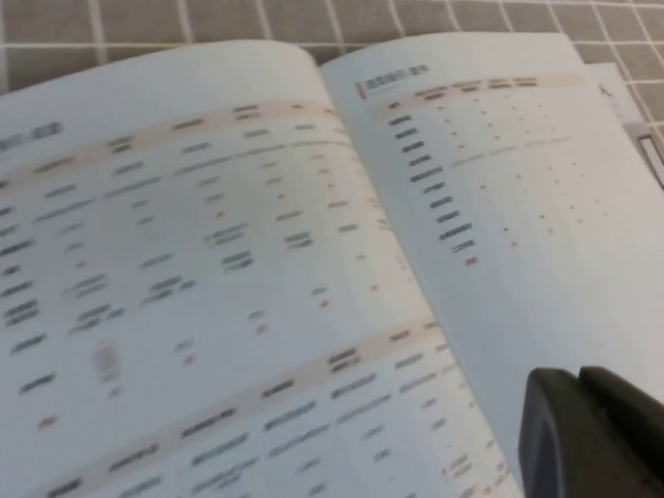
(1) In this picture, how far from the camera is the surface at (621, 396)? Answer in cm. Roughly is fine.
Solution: 10 cm
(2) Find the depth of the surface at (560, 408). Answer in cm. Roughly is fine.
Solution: 9 cm
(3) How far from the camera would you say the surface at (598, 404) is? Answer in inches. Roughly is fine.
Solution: 4 in
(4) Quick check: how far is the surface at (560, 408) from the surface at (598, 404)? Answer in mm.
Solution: 6 mm
